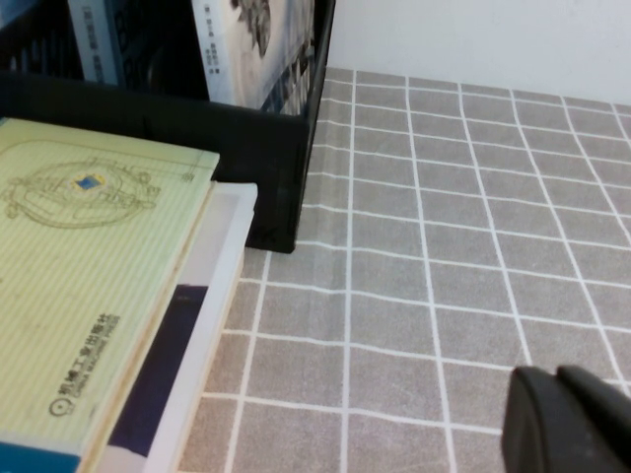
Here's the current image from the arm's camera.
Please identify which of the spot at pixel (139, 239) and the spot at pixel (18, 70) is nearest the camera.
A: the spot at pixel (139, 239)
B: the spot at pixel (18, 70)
A: the spot at pixel (139, 239)
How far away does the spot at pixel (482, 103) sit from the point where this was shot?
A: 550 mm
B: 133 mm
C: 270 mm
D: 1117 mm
A: 550 mm
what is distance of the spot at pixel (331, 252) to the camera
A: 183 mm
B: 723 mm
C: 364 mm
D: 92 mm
C: 364 mm
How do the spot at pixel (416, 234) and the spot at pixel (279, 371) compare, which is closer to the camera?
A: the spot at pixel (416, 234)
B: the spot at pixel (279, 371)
B: the spot at pixel (279, 371)
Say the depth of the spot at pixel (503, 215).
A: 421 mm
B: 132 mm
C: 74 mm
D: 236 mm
A: 421 mm
